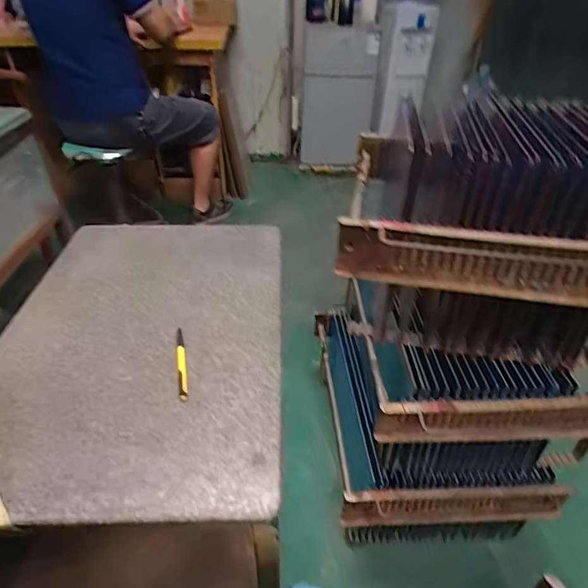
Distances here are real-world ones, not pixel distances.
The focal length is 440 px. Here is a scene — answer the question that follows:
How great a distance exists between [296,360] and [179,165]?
1.159 metres

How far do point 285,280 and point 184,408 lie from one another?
1.231 meters

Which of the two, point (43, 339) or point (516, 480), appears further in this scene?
point (516, 480)

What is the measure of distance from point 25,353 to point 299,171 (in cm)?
201.0

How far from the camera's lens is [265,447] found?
1.671 feet

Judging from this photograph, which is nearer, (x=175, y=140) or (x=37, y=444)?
(x=37, y=444)

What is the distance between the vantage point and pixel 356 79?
8.255ft

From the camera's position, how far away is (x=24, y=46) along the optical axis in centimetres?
150.6

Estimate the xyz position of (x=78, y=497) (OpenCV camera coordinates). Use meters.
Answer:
(-0.227, 0.214, 0.460)

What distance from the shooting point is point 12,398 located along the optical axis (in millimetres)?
559

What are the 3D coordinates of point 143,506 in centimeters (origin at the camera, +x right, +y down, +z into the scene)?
(-15.6, 22.1, 45.5)

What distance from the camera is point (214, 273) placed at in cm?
78.8

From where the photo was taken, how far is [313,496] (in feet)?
3.233

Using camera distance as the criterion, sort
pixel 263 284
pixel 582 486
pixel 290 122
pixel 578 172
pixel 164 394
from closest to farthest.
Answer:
pixel 578 172, pixel 164 394, pixel 263 284, pixel 582 486, pixel 290 122

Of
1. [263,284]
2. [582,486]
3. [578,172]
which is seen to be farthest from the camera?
[582,486]

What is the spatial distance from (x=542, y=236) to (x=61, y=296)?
0.724 m

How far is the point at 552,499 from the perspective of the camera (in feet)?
2.587

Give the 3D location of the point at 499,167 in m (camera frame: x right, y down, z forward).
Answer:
(0.236, -0.145, 0.503)

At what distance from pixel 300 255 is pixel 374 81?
57.44 inches

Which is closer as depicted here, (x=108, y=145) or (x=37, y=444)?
(x=37, y=444)

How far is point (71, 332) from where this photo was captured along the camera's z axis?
0.659 metres

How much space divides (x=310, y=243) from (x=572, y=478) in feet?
3.596

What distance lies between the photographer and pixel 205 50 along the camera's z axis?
5.960 ft
